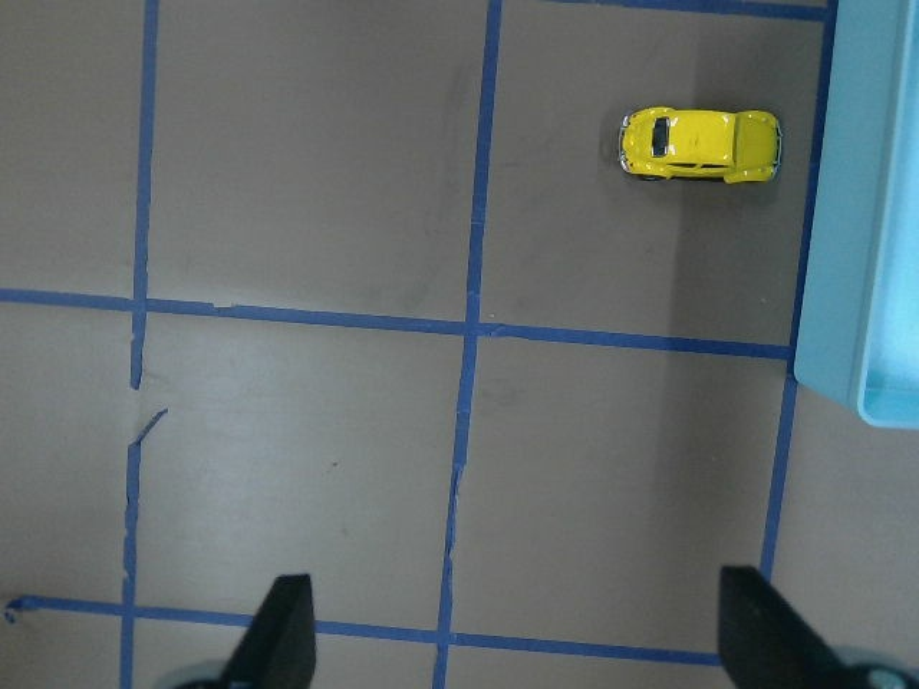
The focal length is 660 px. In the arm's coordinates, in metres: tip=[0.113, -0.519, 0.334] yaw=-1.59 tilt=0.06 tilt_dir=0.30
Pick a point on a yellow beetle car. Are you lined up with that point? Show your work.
Yellow beetle car: at (665, 142)
Where the gripper would land: (490, 407)
Error right in the picture ≈ 0.121 m
Error up in the picture ≈ 0.184 m
Picture right, in the arm's axes = (cos(yaw), sin(yaw)) = (cos(-1.59), sin(-1.59)) = (-0.019, -1.000)
Picture up, in the arm's axes = (-sin(yaw), cos(yaw)) = (1.000, -0.019)
Move = error right × picture right + error up × picture up = 0.121 × (-0.019, -1.000) + 0.184 × (1.000, -0.019) = (0.182, -0.124) m
Goal = tip + move = (0.113, -0.519) + (0.182, -0.124) = (0.295, -0.643) m
Distance to move = √(0.182² + (-0.124)²) = 0.220 m
Lined up (within 0.02 m)? 0.220 ≥ 0.02, so no
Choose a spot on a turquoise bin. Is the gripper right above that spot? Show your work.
Turquoise bin: at (856, 358)
Where the gripper would land: (490, 407)
Error right in the picture ≈ 0.218 m
Error up in the picture ≈ 0.039 m
Picture right, in the arm's axes = (cos(yaw), sin(yaw)) = (cos(-1.59), sin(-1.59)) = (-0.019, -1.000)
Picture up, in the arm's axes = (-sin(yaw), cos(yaw)) = (1.000, -0.019)
Move = error right × picture right + error up × picture up = 0.218 × (-0.019, -1.000) + 0.039 × (1.000, -0.019) = (0.035, -0.219) m
Goal = tip + move = (0.113, -0.519) + (0.035, -0.219) = (0.148, -0.738) m
Distance to move = √(0.035² + (-0.219)²) = 0.222 m
Lined up (within 0.02 m)? 0.222 ≥ 0.02, so no
